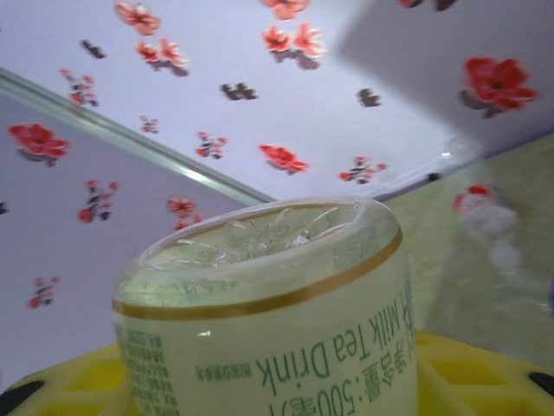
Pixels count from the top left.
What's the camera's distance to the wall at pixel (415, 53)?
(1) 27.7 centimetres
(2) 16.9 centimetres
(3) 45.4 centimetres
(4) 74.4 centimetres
3
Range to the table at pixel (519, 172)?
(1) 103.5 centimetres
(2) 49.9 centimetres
2
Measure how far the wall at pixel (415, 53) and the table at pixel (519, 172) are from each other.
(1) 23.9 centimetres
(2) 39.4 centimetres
1
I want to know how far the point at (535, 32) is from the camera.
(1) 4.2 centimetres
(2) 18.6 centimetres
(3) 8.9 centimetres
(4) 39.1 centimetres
4
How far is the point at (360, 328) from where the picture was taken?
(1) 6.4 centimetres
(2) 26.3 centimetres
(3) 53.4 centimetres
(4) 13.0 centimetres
1
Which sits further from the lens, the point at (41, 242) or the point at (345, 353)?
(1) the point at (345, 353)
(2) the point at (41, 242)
2
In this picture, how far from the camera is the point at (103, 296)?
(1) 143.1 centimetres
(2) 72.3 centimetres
2
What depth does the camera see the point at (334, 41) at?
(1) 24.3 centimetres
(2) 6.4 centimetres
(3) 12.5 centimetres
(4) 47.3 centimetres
4
